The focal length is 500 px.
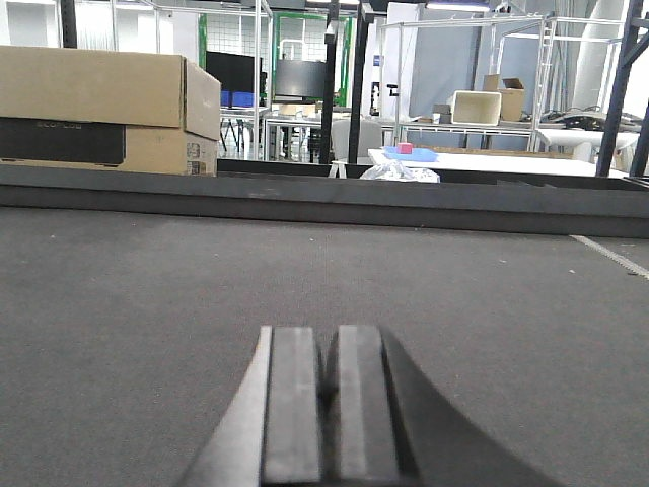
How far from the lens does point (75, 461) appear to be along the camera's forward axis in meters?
0.327

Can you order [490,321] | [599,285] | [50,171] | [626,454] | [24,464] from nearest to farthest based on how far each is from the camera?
[24,464] < [626,454] < [490,321] < [599,285] < [50,171]

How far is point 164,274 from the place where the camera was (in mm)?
647

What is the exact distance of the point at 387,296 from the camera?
2.004ft

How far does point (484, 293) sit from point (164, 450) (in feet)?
1.412

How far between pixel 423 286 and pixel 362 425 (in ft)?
1.894

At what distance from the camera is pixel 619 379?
1.493 ft

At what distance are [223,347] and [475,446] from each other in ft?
1.401

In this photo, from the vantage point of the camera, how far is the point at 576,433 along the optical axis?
0.381 metres

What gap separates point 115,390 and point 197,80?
0.695 metres

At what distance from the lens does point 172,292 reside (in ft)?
1.944

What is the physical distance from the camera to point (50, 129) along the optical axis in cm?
91.8

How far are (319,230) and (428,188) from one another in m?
0.217

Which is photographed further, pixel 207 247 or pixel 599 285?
pixel 207 247

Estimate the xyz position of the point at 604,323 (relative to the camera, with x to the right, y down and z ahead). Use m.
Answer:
(0.314, 0.107, 0.568)

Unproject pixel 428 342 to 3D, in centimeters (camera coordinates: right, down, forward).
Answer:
(10.5, 11.6, 50.7)

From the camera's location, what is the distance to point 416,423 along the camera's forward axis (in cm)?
8.1

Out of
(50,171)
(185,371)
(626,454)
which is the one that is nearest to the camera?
(626,454)

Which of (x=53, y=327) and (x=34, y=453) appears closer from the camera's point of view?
(x=34, y=453)

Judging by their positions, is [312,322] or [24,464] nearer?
[24,464]

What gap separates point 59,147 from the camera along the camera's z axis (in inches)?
36.43

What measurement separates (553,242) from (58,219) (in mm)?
846

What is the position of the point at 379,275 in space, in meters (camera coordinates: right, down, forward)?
(0.076, 0.065, 0.681)
